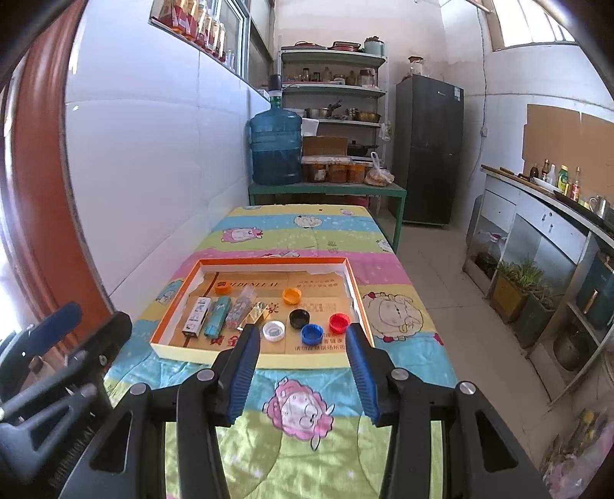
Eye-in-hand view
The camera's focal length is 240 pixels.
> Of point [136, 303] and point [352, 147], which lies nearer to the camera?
Point [136, 303]
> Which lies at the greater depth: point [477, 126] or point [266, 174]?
Point [477, 126]
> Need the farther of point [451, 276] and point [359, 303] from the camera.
Point [451, 276]
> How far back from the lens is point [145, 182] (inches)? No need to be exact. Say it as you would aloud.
Fourteen inches
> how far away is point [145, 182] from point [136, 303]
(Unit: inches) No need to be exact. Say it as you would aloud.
Nine inches
